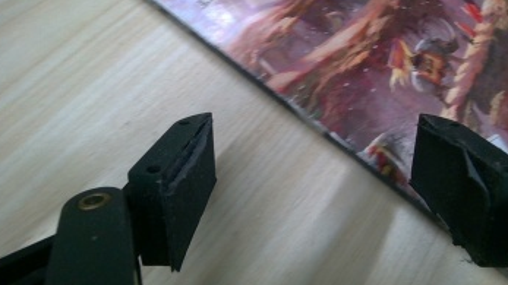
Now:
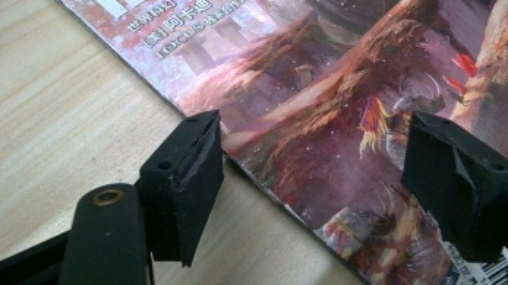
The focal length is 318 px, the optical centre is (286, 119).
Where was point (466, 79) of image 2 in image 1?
[474, 24]
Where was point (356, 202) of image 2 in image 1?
[391, 128]
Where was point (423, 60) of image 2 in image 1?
[438, 8]
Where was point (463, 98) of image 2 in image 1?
[473, 40]
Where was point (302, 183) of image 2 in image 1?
[344, 114]
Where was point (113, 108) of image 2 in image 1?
[165, 54]
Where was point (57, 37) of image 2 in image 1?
out of view
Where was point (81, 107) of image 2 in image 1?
[135, 54]
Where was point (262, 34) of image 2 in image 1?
out of view
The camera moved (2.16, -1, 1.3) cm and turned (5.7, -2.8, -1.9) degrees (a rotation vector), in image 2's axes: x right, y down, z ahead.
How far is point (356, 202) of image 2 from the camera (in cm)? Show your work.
Same point in image 1: (391, 128)
Lens distortion: small
Corrected for the turn = (391, 128) rotated by (-5.7, 2.8, 1.9) degrees = (409, 164)
Parallax in x = 409 - 356 = 53 px
Pixels from centre = 409 - 286 = 123 px
Depth = (focal length * move right - pixels from centre * move ahead) / parallax = (318 * 2.16 - 123 * 1.3) / 53 = (686.88 - 159.9) / 53 = 526.98 / 53 = 9.9 cm
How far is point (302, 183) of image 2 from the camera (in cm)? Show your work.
Same point in image 1: (344, 114)
Lens distortion: small
Corrected for the turn = (344, 114) rotated by (-5.7, 2.8, 1.9) degrees = (360, 148)
Parallax in x = 360 - 302 = 58 px
Pixels from centre = 360 - 286 = 74 px
Depth = (focal length * move right - pixels from centre * move ahead) / parallax = (318 * 2.16 - 74 * 1.3) / 58 = (686.88 - 96.2) / 58 = 590.68 / 58 = 10.2 cm
